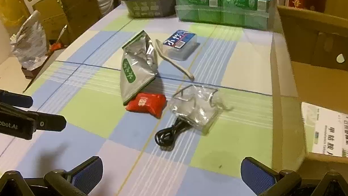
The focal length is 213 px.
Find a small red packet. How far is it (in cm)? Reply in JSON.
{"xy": [147, 103], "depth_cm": 35.9}
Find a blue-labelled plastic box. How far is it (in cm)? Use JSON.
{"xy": [180, 45], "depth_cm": 44.9}
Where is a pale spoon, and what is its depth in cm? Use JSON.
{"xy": [175, 63], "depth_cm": 44.3}
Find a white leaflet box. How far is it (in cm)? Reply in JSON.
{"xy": [328, 129], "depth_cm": 22.3}
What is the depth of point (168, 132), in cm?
31.8
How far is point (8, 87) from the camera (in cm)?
103.6
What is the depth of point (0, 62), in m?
1.29
